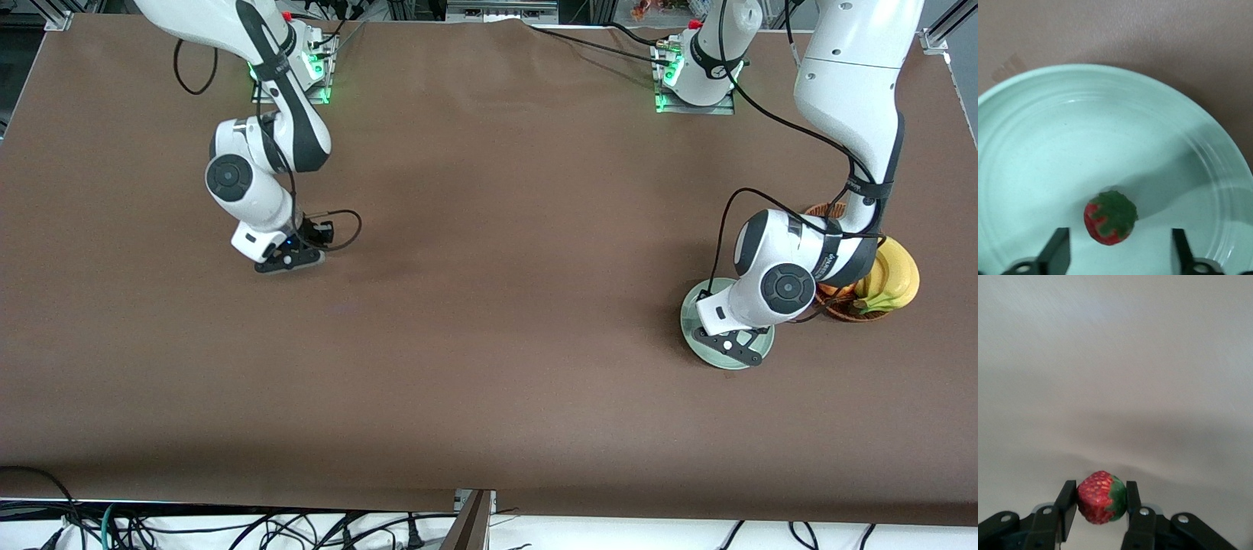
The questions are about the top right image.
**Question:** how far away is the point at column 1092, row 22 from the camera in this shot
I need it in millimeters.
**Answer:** 156 millimeters or so.

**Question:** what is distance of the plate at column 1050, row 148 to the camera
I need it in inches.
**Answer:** 6.9 inches.

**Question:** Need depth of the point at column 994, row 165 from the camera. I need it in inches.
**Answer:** Close to 7.2 inches.

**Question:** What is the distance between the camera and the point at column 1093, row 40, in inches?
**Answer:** The point at column 1093, row 40 sits about 6.2 inches away.

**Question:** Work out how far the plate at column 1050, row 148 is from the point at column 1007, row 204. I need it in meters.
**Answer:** I'd say 0.051 meters.

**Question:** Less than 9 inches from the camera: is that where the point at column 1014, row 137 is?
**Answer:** yes

